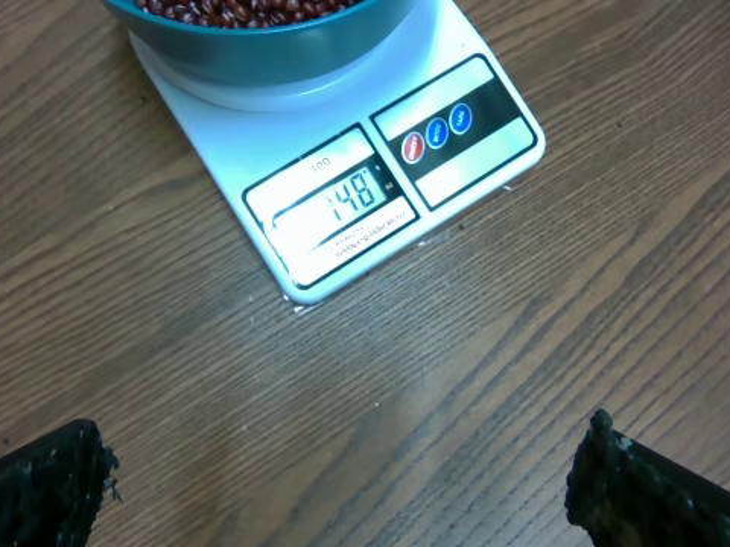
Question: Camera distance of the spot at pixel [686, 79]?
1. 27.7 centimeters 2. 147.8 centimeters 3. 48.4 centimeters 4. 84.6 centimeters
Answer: 1. 27.7 centimeters

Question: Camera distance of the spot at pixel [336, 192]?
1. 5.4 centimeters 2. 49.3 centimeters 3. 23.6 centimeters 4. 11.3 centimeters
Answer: 3. 23.6 centimeters

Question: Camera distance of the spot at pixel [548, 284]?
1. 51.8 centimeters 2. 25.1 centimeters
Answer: 2. 25.1 centimeters

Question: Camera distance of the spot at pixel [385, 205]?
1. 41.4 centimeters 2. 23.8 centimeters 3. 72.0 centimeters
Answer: 2. 23.8 centimeters

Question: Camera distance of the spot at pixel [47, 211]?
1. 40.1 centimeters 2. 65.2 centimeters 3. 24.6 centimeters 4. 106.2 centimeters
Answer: 3. 24.6 centimeters

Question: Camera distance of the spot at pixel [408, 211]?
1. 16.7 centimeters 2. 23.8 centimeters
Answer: 2. 23.8 centimeters

